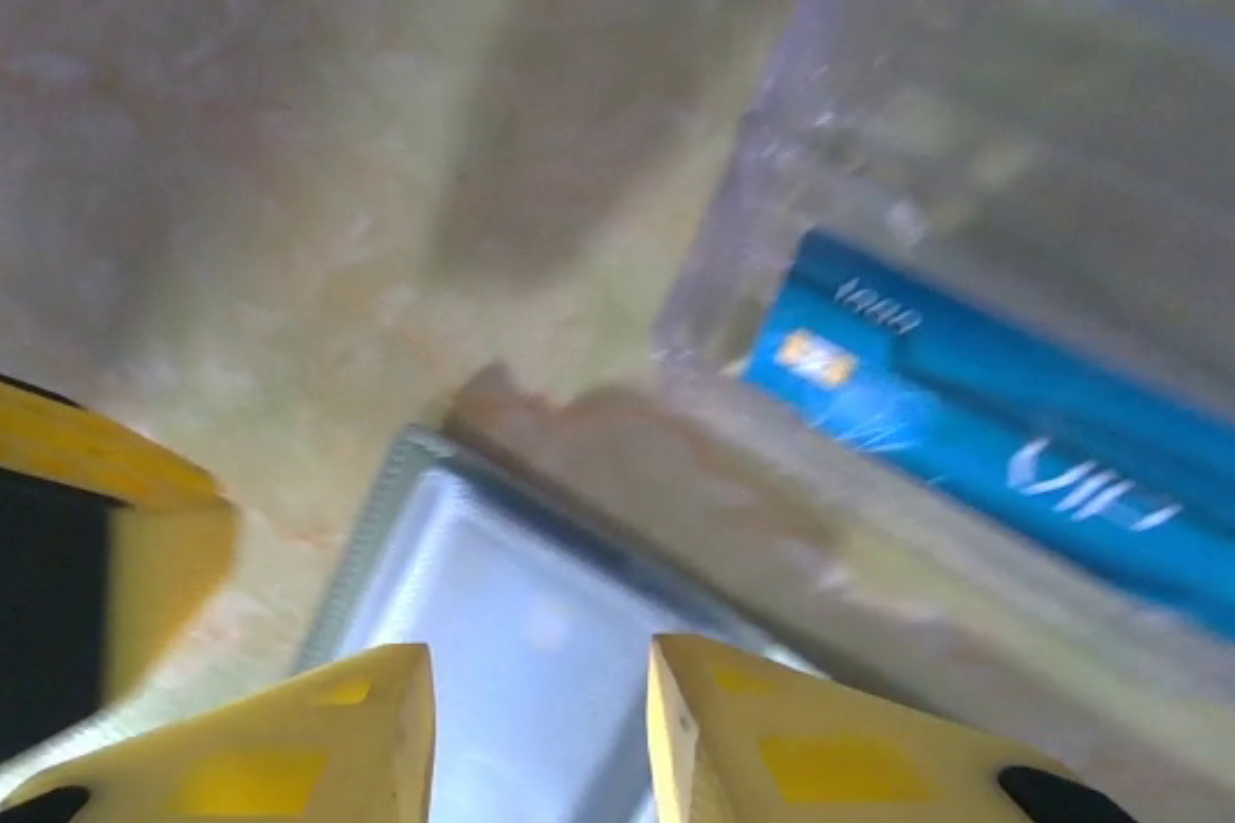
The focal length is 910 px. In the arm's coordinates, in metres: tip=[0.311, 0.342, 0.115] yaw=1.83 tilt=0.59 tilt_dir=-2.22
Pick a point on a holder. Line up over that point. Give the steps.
Holder: pixel (499, 584)
Going straight down, the gripper lands at: (725, 510)
Gap right in the picture ≈ -0.044 m
Gap up in the picture ≈ -0.015 m
Picture right, in the arm's axes = (cos(yaw), sin(yaw)) = (cos(1.83), sin(1.83)) = (-0.256, 0.967)
Picture up, in the arm's axes = (-sin(yaw), cos(yaw)) = (-0.967, -0.256)
Move = gap right * picture right + gap up * picture up = -0.044 * (-0.256, 0.967) + (-0.015) * (-0.967, -0.256) = (0.026, -0.039) m
Goal = tip + move = (0.311, 0.342) + (0.026, -0.039) = (0.337, 0.303) m
Distance to move = sqrt(0.026^2 + (-0.039)^2) = 0.047 m
Lined up before the move (within 0.02 m)? 0.047 >= 0.02, so no
